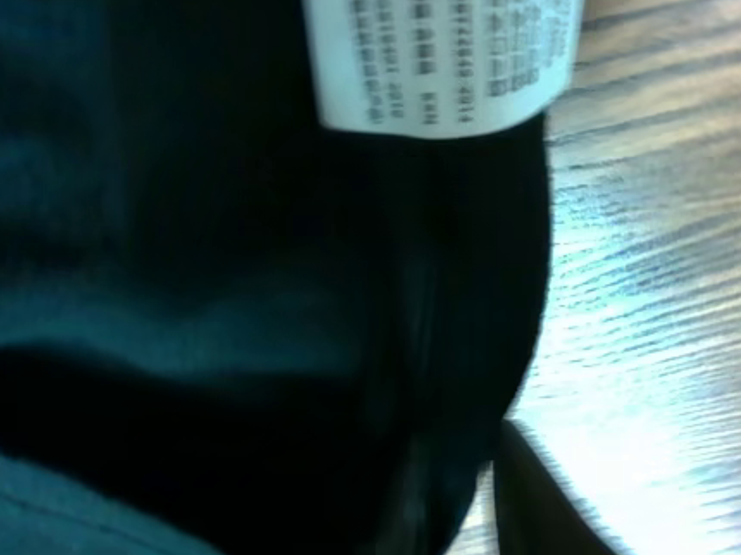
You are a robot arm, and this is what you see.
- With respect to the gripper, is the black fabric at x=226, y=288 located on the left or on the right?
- Left.
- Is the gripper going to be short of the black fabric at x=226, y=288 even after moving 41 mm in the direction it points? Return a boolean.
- True
